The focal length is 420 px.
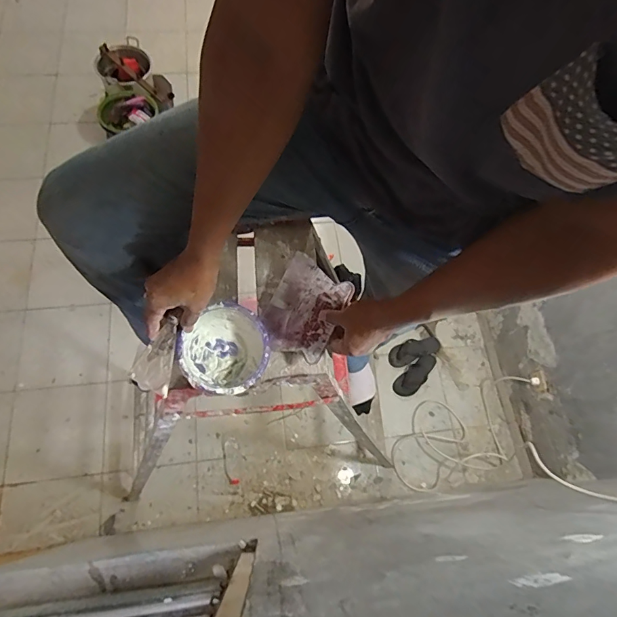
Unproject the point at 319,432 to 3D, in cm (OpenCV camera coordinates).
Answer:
(5.0, 58.8, 200.9)

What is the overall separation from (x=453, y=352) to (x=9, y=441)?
2122 mm

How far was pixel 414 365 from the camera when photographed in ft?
6.984

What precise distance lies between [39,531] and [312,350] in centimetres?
178.0

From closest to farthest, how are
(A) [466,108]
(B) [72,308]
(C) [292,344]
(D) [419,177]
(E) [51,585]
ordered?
(A) [466,108] → (D) [419,177] → (C) [292,344] → (E) [51,585] → (B) [72,308]

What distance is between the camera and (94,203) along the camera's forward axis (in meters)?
0.478

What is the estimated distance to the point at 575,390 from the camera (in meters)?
1.573

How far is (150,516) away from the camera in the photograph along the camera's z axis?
5.927 ft

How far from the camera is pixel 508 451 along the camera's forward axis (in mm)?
1952

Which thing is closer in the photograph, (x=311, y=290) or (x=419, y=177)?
(x=419, y=177)

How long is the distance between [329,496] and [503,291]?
1.710 m

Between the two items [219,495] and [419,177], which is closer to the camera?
[419,177]

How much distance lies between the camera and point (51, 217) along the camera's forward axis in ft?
1.625

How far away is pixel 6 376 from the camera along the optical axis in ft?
6.389

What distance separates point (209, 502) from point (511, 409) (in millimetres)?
1495

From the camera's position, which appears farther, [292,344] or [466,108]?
[292,344]

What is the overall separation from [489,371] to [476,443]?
1.204ft

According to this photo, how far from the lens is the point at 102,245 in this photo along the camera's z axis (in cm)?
52.3

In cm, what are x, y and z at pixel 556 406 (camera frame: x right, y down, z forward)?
(98.3, 38.8, 168.1)

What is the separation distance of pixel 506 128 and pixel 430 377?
193.1 centimetres

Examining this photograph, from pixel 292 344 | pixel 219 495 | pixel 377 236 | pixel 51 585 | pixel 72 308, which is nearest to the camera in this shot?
pixel 377 236

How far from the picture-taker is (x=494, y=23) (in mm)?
242

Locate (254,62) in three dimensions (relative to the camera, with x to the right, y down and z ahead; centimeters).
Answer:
(-4.1, -18.8, 32.4)
